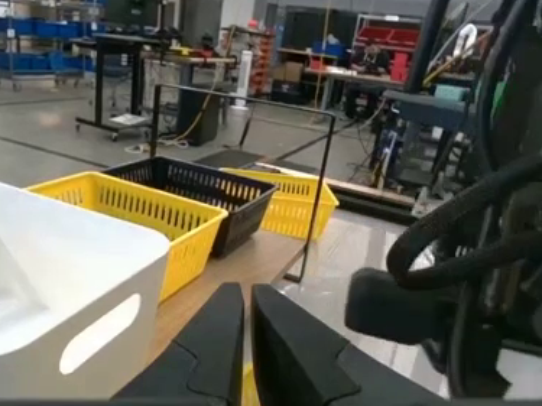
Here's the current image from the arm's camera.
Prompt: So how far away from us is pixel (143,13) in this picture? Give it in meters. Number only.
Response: 3.395

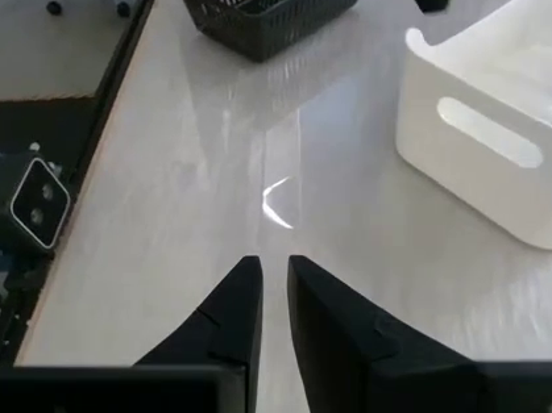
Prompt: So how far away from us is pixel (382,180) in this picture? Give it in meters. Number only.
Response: 0.285

